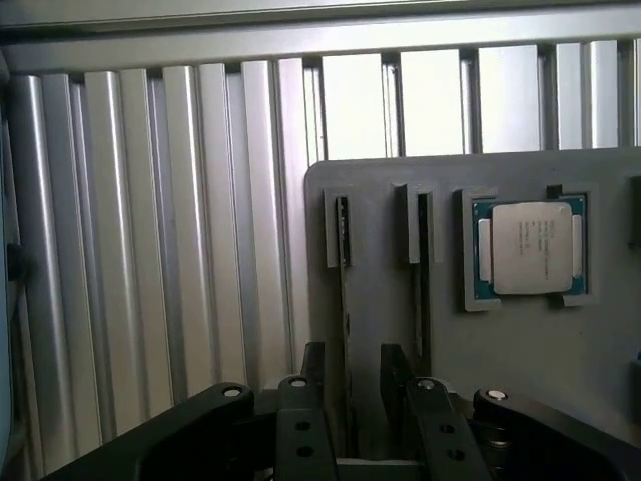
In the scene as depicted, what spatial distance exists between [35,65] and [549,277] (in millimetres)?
275

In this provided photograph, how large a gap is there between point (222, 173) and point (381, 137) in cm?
8.3

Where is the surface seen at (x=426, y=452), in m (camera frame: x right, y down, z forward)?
(0.021, 0.040, 0.075)

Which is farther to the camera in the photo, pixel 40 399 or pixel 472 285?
pixel 40 399

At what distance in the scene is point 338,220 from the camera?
0.173m

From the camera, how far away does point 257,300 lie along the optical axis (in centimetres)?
20.6

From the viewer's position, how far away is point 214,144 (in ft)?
0.664

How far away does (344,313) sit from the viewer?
18.3 centimetres

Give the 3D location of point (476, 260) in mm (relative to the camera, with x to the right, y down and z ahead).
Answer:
(74, 7, 185)

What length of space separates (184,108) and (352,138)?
8.7 cm

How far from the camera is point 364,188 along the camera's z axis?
0.646ft

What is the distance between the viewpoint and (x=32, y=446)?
210mm

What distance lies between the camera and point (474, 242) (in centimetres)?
18.5

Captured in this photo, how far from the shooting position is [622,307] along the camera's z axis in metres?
0.197

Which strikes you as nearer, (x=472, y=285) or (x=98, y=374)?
(x=472, y=285)

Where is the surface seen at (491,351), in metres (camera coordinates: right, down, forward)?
(0.087, 0.054, 0.199)

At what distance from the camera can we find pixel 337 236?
176 mm

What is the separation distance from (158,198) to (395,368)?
147 millimetres

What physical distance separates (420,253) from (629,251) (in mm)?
112

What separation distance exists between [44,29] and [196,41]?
78mm
